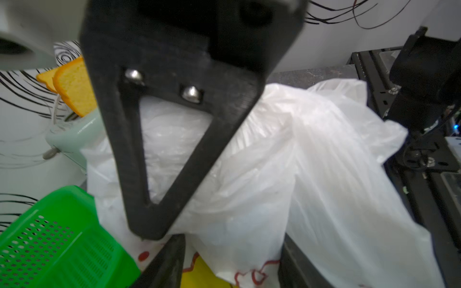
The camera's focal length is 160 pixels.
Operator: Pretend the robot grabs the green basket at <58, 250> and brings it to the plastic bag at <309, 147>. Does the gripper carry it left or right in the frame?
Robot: right
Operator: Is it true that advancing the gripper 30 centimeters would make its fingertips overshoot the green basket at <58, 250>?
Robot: yes
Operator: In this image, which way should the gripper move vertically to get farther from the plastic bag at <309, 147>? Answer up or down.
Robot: down
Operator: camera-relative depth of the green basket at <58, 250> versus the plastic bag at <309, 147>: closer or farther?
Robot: farther
